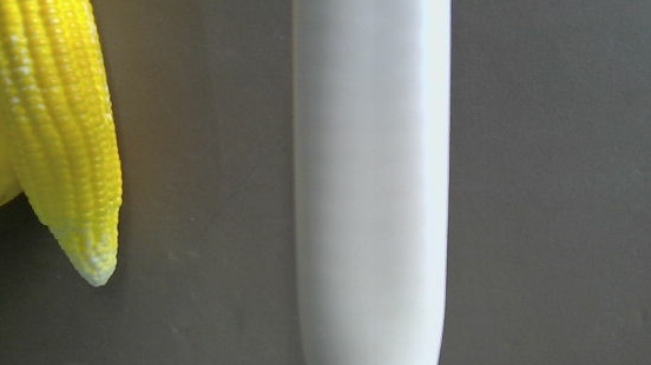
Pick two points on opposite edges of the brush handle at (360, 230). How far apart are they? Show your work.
Actual size ≈ 3.2 cm
Edge pixels: (295, 230), (447, 230)
Apparent size = 447 − 295 = 152 px
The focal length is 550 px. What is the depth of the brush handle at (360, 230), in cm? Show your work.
Distance from the camera = focal length × actual size / apparent size = 550 × 3.2 / 152 = 11.6 cm
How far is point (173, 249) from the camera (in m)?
0.279
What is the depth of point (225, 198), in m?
0.270
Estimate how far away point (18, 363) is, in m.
0.306
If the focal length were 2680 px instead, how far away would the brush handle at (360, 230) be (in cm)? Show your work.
Distance from the camera = focal length × actual size / apparent size = 2680 × 3.2 / 152 = 56.4 cm
